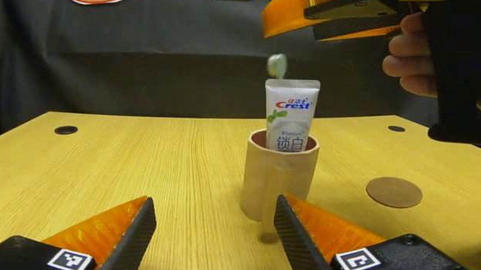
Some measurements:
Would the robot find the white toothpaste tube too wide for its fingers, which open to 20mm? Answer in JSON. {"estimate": true}
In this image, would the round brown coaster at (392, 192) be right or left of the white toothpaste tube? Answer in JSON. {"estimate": "right"}
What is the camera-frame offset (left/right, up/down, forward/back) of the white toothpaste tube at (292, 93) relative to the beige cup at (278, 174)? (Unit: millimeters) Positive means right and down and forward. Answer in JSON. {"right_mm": 9, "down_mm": -76, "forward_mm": -2}
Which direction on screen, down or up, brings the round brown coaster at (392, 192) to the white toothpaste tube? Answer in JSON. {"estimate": "up"}
